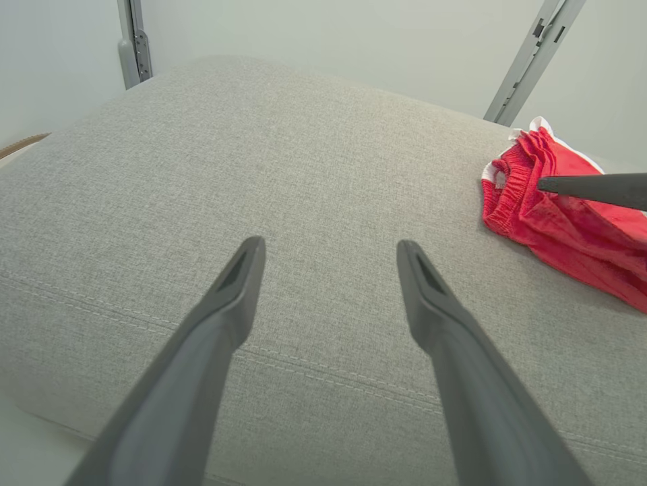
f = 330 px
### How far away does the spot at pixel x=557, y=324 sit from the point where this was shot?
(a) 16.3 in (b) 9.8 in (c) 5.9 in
(b) 9.8 in

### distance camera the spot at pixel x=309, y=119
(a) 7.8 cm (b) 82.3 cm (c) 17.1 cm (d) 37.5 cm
(d) 37.5 cm

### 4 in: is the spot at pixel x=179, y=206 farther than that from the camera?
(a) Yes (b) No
(a) Yes

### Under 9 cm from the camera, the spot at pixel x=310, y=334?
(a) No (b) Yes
(a) No

